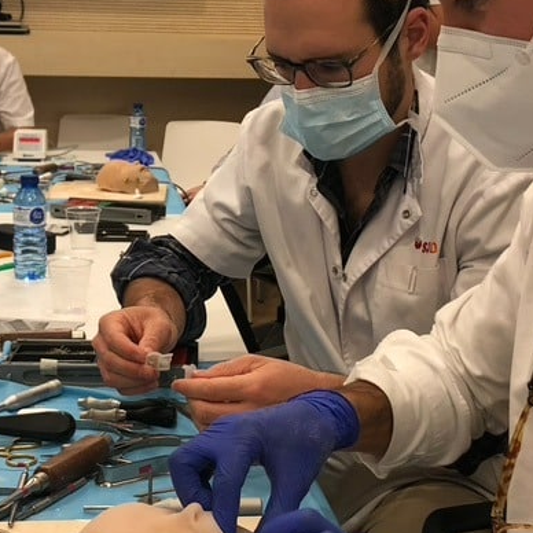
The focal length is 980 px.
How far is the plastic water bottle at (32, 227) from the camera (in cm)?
219.7
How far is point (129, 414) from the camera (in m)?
1.418
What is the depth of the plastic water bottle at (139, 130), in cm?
426.2
